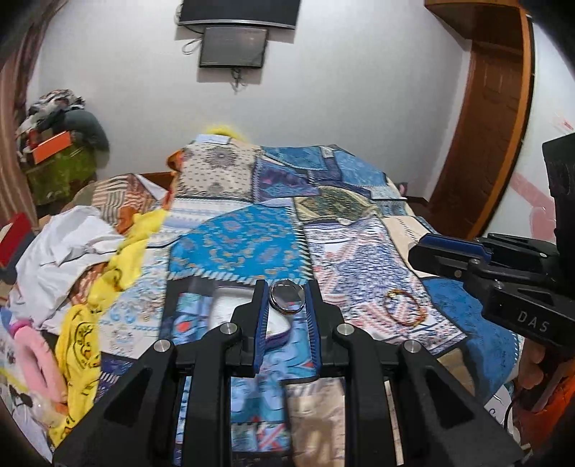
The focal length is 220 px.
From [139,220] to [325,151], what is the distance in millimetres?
746

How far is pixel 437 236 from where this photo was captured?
0.143m

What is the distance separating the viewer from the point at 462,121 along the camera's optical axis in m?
1.411

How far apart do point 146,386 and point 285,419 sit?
170 millimetres

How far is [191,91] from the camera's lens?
3.578 feet

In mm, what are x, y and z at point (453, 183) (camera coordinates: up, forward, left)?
(459, 1650, -1582)

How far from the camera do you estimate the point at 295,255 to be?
1.168 feet

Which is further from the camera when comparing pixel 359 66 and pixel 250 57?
pixel 359 66

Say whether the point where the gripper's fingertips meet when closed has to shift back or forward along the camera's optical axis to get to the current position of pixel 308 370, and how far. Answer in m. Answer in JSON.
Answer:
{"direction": "forward", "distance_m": 0.076}

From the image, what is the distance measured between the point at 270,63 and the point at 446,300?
147.4 centimetres

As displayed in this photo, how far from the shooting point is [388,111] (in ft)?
4.715

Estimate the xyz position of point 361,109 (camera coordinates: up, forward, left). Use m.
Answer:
(0.909, 1.401, -0.543)

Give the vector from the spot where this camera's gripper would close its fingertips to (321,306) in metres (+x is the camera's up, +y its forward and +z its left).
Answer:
(0.001, -0.034, -0.015)

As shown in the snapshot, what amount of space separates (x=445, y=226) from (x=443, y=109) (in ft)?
3.775

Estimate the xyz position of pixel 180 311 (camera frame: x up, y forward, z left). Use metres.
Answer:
(-0.099, 0.239, 0.133)

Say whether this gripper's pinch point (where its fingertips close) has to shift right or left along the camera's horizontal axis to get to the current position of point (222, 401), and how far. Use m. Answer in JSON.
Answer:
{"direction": "left", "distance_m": 0.019}

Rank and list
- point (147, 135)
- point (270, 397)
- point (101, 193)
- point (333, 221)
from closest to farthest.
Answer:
1. point (270, 397)
2. point (333, 221)
3. point (101, 193)
4. point (147, 135)

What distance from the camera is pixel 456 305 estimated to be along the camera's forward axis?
238 millimetres

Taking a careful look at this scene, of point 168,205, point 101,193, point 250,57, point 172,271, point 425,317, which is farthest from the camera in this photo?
point 250,57

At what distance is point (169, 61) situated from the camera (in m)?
0.913

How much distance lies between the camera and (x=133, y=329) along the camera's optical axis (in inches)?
9.04

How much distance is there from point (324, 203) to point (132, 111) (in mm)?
1424

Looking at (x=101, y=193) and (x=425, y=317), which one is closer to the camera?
(x=425, y=317)

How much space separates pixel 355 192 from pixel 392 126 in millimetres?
1289

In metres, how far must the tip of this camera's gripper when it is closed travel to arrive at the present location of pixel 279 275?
0.197

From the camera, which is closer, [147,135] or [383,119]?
[147,135]

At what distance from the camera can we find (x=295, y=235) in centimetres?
39.5
